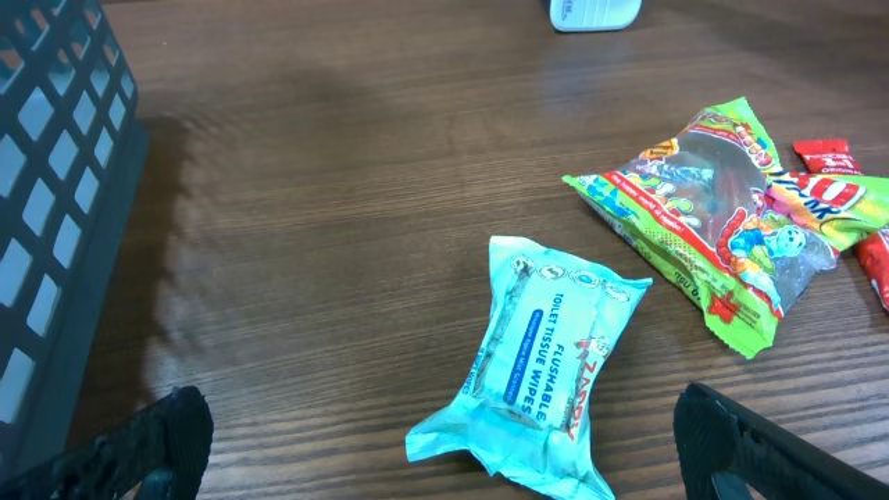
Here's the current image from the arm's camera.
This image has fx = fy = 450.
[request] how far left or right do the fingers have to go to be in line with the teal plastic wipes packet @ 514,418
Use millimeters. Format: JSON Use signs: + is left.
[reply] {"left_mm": -27}
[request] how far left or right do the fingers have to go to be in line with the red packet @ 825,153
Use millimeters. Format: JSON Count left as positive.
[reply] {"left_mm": -270}
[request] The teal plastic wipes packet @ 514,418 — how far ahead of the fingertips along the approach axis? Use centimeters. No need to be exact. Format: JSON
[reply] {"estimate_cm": 6}
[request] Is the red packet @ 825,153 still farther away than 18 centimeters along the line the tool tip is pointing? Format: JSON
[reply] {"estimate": true}
